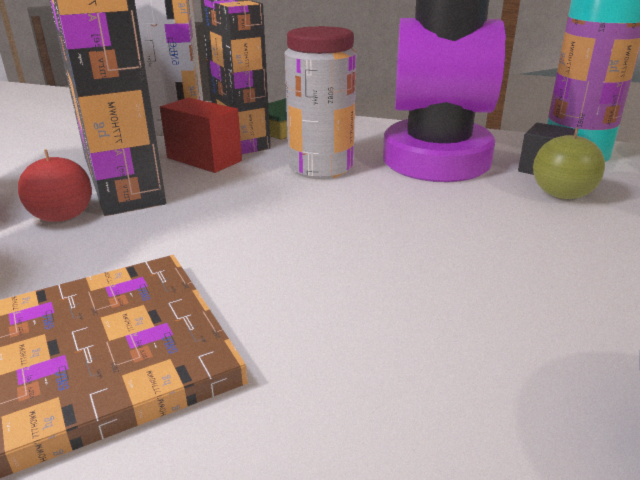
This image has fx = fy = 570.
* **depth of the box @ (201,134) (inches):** 23.9
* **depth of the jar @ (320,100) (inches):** 22.0
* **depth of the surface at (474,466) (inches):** 11.4
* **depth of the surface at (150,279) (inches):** 16.3
